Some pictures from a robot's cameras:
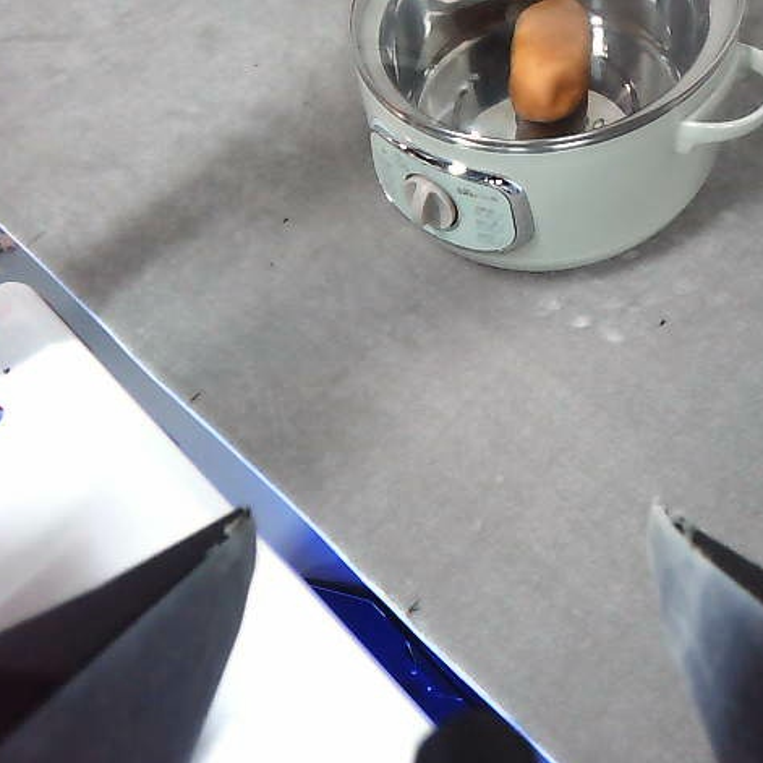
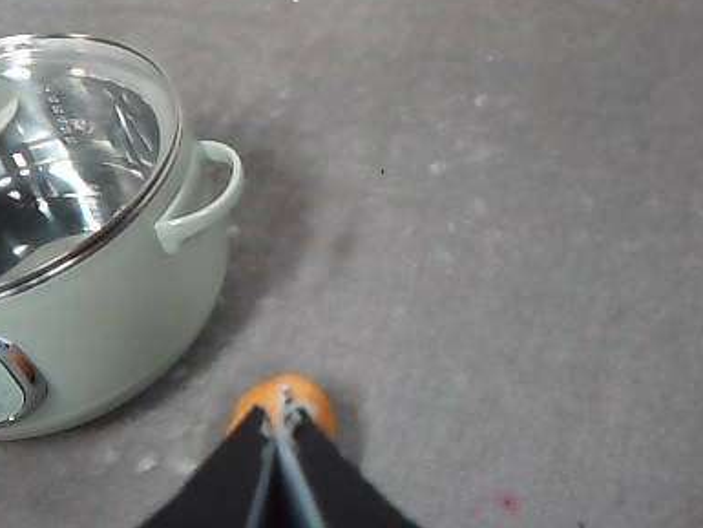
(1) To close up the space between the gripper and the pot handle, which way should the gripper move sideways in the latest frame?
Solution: Left.
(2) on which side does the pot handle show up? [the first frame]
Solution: Right.
